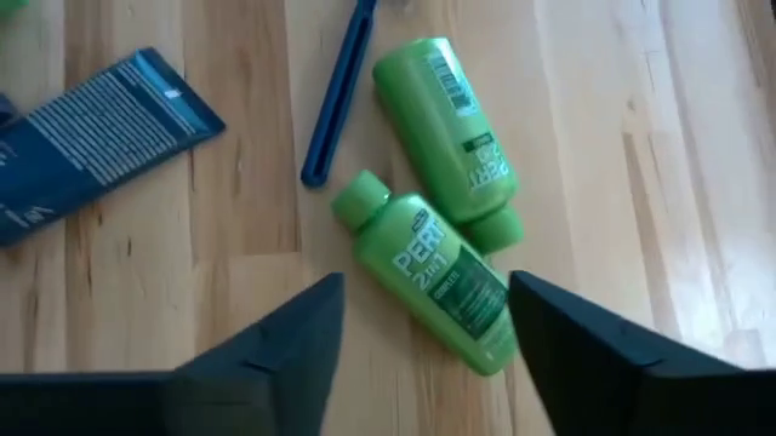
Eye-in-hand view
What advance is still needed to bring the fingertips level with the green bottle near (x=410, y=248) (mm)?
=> Approx. 41 mm.
